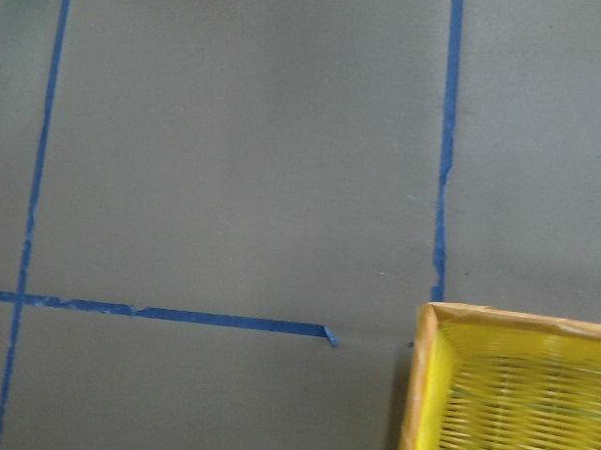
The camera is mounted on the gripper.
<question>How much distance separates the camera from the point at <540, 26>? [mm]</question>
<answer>Roughly 381 mm.</answer>
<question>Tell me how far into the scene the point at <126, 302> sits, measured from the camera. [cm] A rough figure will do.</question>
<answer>Somewhere near 43 cm.</answer>
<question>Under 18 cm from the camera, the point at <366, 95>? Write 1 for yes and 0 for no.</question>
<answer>0</answer>
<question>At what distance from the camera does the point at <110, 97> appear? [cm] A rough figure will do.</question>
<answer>Depth: 46 cm.</answer>
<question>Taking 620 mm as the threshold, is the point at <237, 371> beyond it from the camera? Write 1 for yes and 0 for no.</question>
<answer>0</answer>
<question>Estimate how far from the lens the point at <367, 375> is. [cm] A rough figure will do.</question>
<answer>About 37 cm from the camera.</answer>
